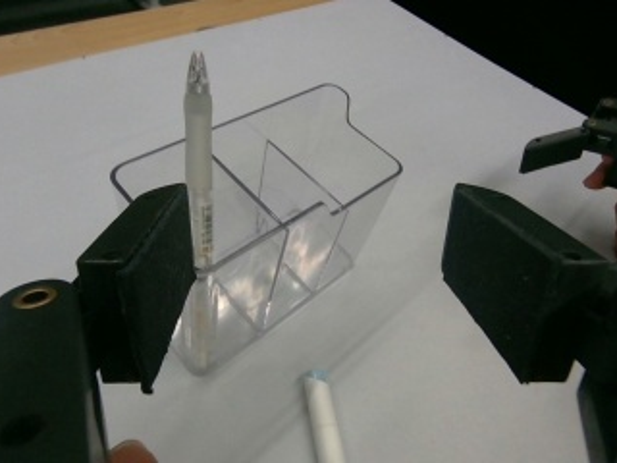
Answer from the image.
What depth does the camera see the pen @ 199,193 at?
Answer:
0.180 m
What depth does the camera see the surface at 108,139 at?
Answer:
0.312 m
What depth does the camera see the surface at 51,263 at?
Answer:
0.240 m
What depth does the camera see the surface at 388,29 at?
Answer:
0.518 m
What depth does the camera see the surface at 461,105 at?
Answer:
0.436 m
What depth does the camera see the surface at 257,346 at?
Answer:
0.235 m
